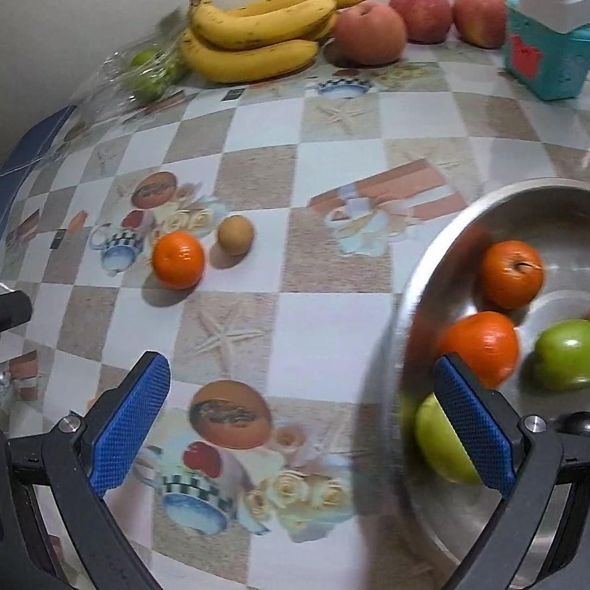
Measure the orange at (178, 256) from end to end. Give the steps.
Physical size ≈ 3.7 cm
Endpoints: (178, 230), (178, 289)
Apparent size = 289 − 230 = 59 px
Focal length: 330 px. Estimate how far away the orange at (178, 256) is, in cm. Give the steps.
Depth = focal length × physical size ÷ apparent size = 330 × 3.7 ÷ 59 = 20.7 cm
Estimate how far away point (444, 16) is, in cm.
25.0
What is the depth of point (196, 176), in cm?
25.9
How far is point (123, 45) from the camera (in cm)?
39.2
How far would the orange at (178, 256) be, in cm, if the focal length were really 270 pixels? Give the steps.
Depth = focal length × physical size ÷ apparent size = 270 × 3.7 ÷ 59 = 16.9 cm
